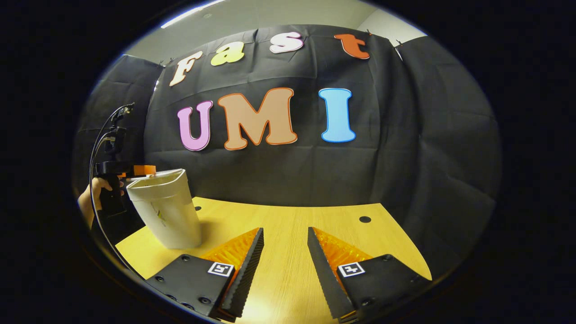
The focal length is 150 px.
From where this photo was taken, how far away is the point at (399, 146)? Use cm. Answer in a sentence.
The picture puts the point at (399, 146) at a depth of 50.3 centimetres.

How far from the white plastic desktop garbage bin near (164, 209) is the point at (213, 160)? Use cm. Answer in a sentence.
distance from the point at (213, 160) to the white plastic desktop garbage bin near (164, 209) is roughly 41.1 centimetres

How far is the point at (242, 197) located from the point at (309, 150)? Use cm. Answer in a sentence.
The point at (242, 197) and the point at (309, 150) are 40.3 centimetres apart.

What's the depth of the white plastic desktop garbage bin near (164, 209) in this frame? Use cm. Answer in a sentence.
Measured from the camera, the white plastic desktop garbage bin near (164, 209) is 28.4 centimetres away.

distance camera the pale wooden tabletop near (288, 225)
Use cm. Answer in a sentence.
The pale wooden tabletop near (288, 225) is at a depth of 49.9 centimetres.

